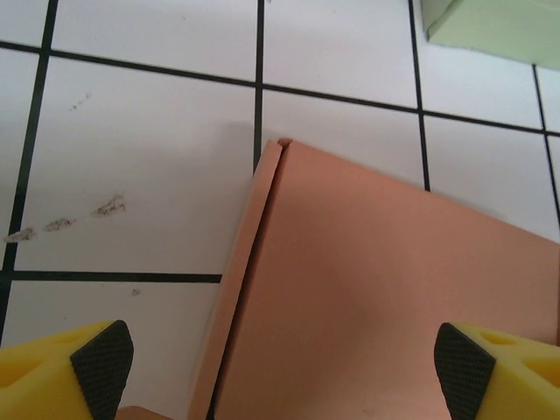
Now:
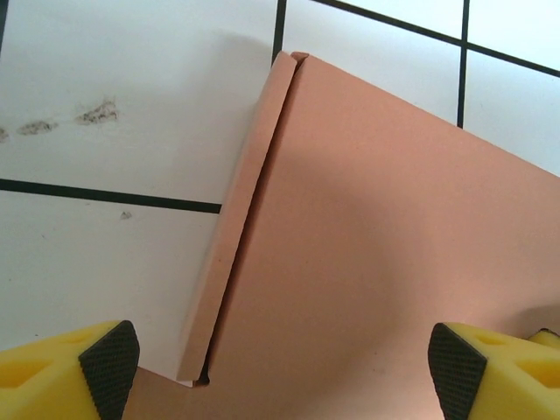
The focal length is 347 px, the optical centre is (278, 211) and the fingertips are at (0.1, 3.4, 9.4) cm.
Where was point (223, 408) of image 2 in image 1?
out of view
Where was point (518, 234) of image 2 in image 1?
[485, 281]
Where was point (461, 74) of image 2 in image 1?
[422, 139]
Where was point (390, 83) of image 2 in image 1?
[360, 154]
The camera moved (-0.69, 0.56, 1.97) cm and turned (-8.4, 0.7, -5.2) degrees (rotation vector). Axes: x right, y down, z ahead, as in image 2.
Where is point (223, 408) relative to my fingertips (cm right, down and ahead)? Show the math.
In image 1: out of view, so can't triangulate
Depth ≈ 10.1 cm
Right of the camera = (x − centre x) × depth / focal length = (223 − 278) × 10.1 / 347 = -1.6 cm
Down from the camera = (y − centre y) × depth / focal length = (408 − 211) × 10.1 / 347 = 5.7 cm
Offset = (right, down, depth) − fingertips = (-1.6, 5.7, 10.1) − (0.1, 3.4, 9.4) = (-1.7, 2.3, 0.7) cm
Would the fingertips close on that exact spot? no
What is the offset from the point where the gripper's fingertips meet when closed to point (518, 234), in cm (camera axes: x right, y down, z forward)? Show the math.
In image 1: (485, 281)
Lens distortion: small
Corrected for the turn = (485, 281) rotated by (8.4, -0.7, 5.2) degrees = (470, 247)
Parallax in x = 470 − 518 = -48 px
Pixels from centre = 470 − 278 = 192 px
Depth = (focal length × move right − pixels from centre × move ahead) / parallax = (347 × (-0.69) − 192 × 1.97) / (-48) = (-239.43 − 378.24) / (-48) = -617.67 / (-48) = 12.9 cm
Right of the camera = (x − centre x) × depth / focal length = (518 − 278) × 12.9 / 347 = 8.9 cm
Down from the camera = (y − centre y) × depth / focal length = (234 − 211) × 12.9 / 347 = 0.9 cm
Offset = (right, down, depth) − fingertips = (8.9, 0.9, 12.9) − (0.1, 3.4, 9.4) = (8.8, -2.5, 3.5) cm
Would the fingertips close on that exact spot? no
